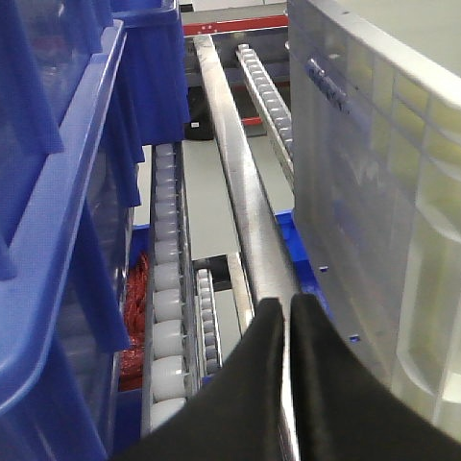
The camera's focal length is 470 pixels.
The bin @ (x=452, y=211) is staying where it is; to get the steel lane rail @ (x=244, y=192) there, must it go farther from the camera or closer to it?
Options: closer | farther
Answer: closer
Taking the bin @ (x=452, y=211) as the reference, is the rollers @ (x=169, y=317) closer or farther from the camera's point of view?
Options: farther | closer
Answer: farther
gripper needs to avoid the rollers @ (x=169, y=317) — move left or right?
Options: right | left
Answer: right
